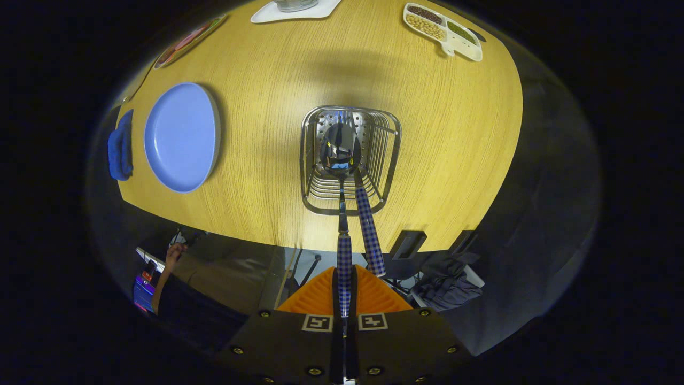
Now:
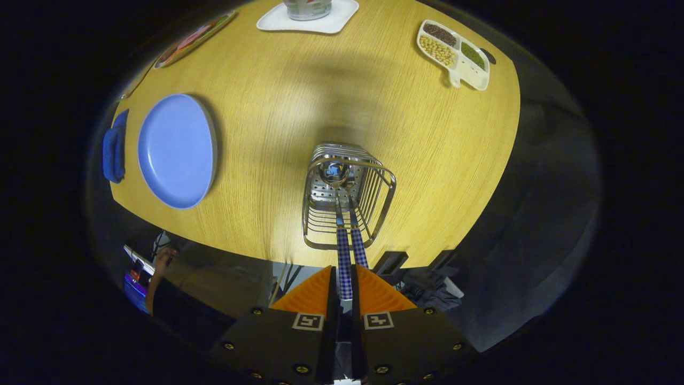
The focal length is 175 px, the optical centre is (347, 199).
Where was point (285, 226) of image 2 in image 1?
[292, 206]
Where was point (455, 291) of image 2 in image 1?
[475, 280]
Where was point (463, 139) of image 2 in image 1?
[469, 106]
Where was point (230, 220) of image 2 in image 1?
[236, 201]
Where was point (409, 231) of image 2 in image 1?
[425, 206]
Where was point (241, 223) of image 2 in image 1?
[247, 204]
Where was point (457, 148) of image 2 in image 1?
[464, 114]
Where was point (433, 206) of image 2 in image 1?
[449, 177]
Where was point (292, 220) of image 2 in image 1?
[299, 197]
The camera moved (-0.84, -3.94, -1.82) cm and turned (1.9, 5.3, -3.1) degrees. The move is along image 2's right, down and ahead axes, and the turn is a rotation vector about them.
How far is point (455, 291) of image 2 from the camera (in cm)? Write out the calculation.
Same point in image 1: (475, 280)
Lens distortion: too large to triangulate
Estimated depth ≈ 84.7 cm
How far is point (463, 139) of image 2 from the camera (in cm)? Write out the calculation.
Same point in image 1: (469, 106)
Lens distortion: too large to triangulate
Estimated depth ≈ 23.2 cm
